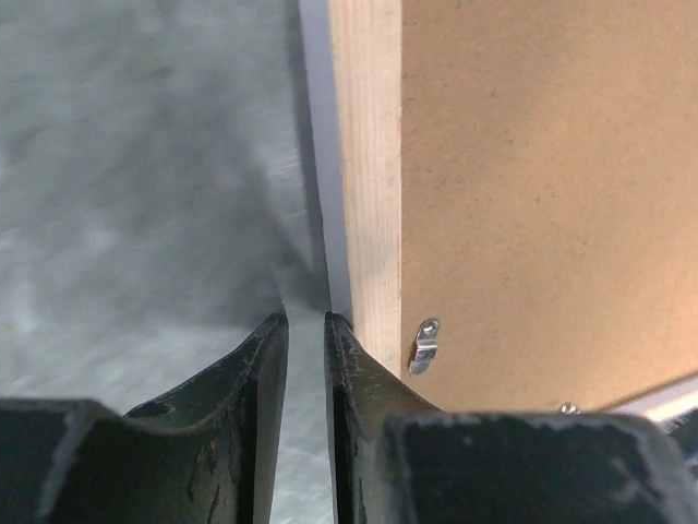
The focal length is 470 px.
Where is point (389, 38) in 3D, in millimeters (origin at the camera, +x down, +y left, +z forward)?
(-52, -9, 110)

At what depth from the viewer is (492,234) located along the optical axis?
0.157m

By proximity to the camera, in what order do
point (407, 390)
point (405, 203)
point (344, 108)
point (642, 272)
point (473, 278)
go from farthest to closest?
point (642, 272) > point (473, 278) > point (405, 203) > point (344, 108) > point (407, 390)

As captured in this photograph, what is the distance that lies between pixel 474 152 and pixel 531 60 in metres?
0.028

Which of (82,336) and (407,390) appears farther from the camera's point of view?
(82,336)

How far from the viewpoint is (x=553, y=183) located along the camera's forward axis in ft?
0.512

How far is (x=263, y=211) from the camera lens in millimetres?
128

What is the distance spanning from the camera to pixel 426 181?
5.40 inches

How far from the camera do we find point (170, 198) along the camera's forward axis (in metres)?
0.116

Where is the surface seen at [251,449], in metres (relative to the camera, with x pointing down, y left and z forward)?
(0.034, 0.018, 0.085)

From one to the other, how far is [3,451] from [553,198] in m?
0.161

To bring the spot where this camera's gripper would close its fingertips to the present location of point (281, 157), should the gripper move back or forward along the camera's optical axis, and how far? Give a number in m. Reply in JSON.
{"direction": "back", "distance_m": 0.027}

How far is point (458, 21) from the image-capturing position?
0.117 metres

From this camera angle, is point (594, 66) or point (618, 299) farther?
point (618, 299)

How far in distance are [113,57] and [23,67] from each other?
0.018m

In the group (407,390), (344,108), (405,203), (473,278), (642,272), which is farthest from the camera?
(642,272)

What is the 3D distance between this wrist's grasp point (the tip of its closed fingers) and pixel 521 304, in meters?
0.086

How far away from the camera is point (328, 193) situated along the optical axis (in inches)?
5.04

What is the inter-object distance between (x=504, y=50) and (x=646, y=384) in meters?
0.213

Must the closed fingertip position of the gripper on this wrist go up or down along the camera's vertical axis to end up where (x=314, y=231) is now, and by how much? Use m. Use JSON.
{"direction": "up", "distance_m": 0.027}

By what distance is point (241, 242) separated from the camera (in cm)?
13.0

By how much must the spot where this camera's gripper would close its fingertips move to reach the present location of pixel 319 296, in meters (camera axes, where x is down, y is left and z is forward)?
(-0.007, -0.005, 0.002)

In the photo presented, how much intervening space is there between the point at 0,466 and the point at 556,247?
173 mm

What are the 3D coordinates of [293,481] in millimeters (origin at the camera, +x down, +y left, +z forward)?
(94, 24, 200)

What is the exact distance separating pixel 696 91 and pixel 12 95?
19.5 centimetres

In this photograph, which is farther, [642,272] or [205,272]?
[642,272]

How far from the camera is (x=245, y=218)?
12.7cm
